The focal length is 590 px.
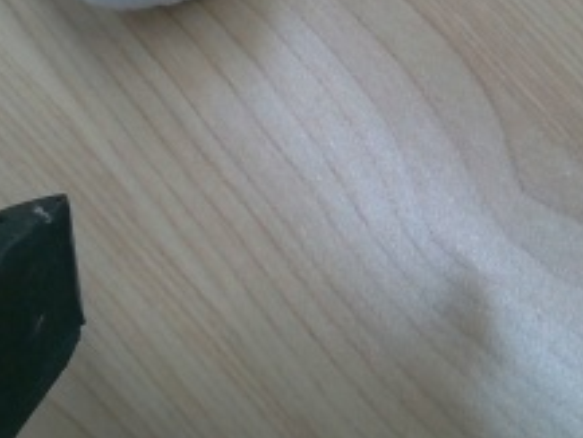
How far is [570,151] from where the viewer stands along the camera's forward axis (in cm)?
14.0

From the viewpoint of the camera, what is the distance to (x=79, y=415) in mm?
129

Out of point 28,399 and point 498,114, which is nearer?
point 28,399

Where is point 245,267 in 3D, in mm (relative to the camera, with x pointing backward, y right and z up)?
(-135, -10, -11)

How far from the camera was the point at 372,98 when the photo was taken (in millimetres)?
142

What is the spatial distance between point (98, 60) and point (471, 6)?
0.096 metres

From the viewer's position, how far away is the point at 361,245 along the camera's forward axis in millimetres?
135

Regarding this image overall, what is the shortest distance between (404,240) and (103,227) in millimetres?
70

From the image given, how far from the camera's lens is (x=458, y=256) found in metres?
0.135

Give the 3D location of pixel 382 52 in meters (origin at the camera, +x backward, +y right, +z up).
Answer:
(-0.144, 0.023, 0.042)

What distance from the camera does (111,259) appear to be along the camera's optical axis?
13.5 centimetres

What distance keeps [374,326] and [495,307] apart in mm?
28

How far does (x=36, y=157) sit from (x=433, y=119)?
96mm

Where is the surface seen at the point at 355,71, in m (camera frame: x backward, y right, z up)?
(-0.143, 0.016, 0.037)

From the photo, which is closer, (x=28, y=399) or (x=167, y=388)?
(x=28, y=399)

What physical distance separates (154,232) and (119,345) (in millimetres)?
26

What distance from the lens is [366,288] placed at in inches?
5.26

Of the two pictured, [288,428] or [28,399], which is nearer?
[28,399]

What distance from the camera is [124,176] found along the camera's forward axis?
138 mm

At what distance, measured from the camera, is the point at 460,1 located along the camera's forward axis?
147mm
